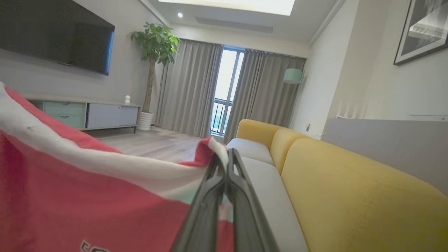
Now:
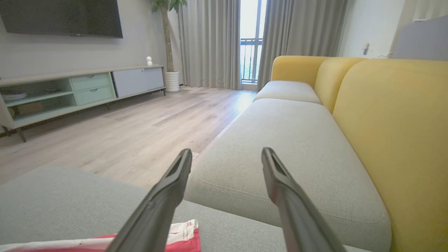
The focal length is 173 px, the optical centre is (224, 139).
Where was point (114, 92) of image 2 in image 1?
[84, 122]
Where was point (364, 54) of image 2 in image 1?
[306, 131]
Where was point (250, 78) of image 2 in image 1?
[218, 131]
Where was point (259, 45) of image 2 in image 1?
[229, 106]
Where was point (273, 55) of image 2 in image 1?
[240, 116]
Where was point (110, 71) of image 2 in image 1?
[87, 102]
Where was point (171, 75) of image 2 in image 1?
[145, 115]
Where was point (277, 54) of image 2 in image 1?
[243, 116]
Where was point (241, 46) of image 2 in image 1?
[214, 104]
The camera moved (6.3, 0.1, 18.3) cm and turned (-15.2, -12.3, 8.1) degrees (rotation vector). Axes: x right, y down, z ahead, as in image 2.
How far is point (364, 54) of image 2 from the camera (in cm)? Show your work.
Match in image 1: (306, 131)
Lens distortion: small
Without the rotation = (306, 131) rotated by (15.2, 12.3, -8.1) degrees = (359, 61)
Shift in y = 61 - 54 = 7 px, too small to triangulate
Estimated depth ~ 161.7 cm
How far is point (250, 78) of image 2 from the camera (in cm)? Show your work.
Match in image 1: (218, 131)
Lens distortion: small
Without the rotation = (218, 131) rotated by (15.2, 12.3, -8.1) degrees = (252, 81)
Shift in y = 81 - 78 = 3 px, too small to triangulate
Estimated depth ~ 355.9 cm
